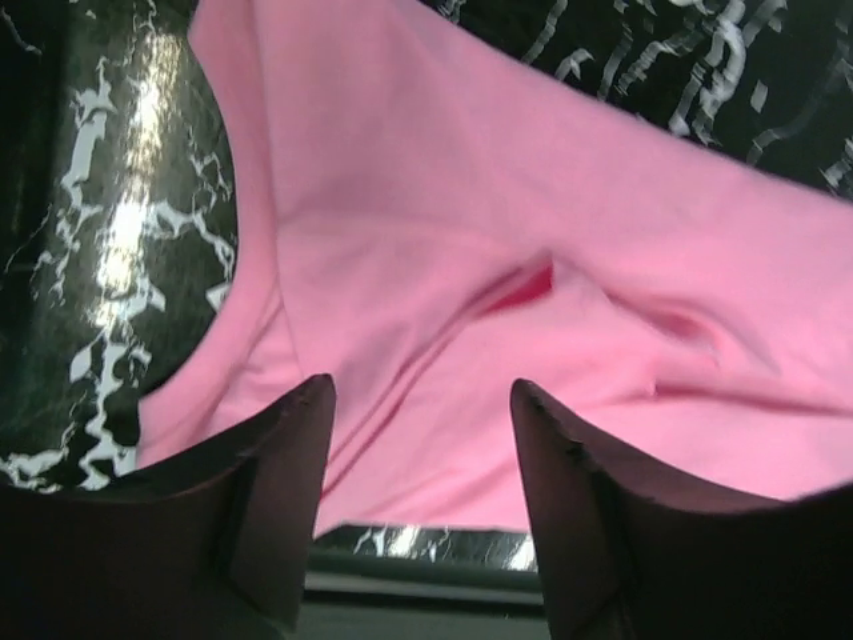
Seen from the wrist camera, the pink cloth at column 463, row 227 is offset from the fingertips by 16 mm to the right.
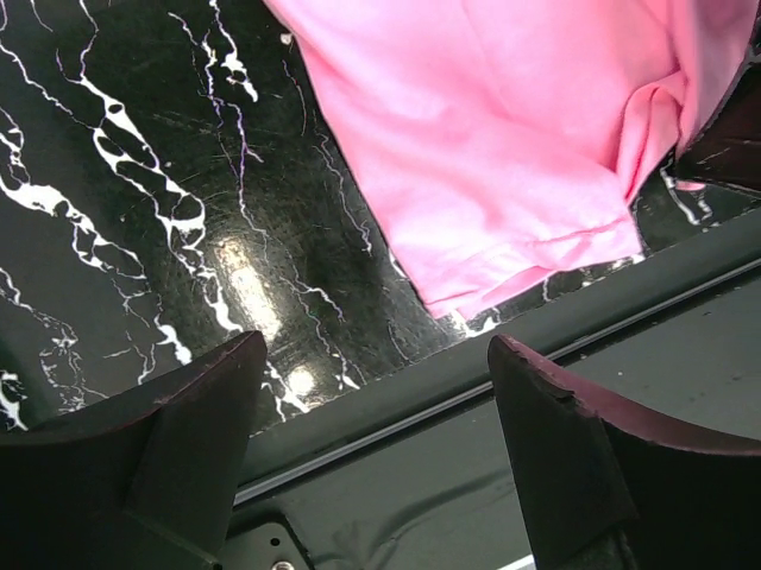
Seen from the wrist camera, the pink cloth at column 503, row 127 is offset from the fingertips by 66 mm to the right.
